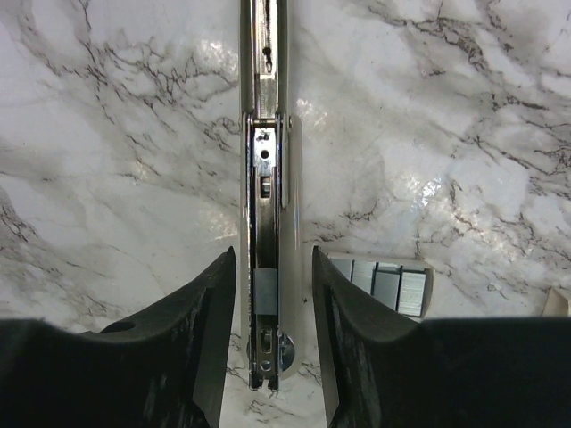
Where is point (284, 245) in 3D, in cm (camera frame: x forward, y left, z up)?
(18.6, 0.2, -1.6)

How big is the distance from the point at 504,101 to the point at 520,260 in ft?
0.281

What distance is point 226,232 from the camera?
0.665 feet

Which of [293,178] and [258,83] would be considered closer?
[258,83]

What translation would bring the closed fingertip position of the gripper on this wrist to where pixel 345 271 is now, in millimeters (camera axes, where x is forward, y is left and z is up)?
(43, -38, -11)

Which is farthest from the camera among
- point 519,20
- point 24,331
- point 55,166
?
point 55,166

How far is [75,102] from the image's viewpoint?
0.657 ft

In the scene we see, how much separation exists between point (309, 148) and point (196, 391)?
0.138 m

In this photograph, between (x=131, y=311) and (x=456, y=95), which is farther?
(x=131, y=311)

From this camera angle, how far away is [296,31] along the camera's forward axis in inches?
7.21

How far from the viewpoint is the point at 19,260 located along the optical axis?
0.219 meters

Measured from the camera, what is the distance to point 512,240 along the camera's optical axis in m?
0.188

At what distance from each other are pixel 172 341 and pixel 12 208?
210mm

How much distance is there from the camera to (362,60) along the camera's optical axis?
0.182 metres

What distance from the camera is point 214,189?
20.0 cm

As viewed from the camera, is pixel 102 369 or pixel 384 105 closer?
pixel 102 369

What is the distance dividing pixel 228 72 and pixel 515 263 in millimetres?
188

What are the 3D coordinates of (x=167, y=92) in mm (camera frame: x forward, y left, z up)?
(194, 67, 69)

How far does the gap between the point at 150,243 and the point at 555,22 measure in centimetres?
24.4

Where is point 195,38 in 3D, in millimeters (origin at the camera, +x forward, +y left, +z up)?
(189, 50, 96)

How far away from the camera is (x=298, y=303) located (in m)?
0.205

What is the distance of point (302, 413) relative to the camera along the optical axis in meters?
0.215

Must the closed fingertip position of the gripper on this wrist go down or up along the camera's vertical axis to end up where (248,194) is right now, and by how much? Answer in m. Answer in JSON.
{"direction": "up", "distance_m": 0.030}

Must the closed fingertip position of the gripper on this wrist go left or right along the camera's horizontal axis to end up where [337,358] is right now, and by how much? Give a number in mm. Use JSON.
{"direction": "right", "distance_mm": 17}

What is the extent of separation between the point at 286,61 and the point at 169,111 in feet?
0.235

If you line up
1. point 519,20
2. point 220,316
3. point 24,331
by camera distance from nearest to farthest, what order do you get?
point 24,331 < point 220,316 < point 519,20

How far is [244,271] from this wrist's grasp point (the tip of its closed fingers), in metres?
0.056
